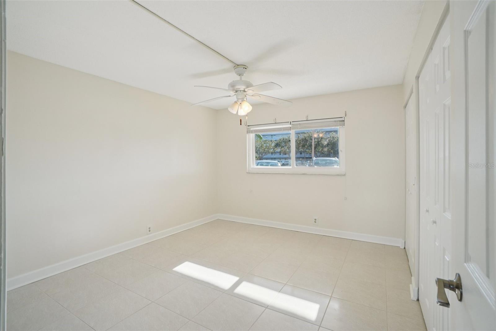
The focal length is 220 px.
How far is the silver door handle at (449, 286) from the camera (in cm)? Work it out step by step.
Edges: (458, 273), (438, 305)
Physical size ≈ 9.8 cm
Size in the image = √((458 - 438)² + (305 - 273)²) = 38 px
Distance = focal length · physical size / size in the image = 220 · 9.8 / 38 = 56.7 cm
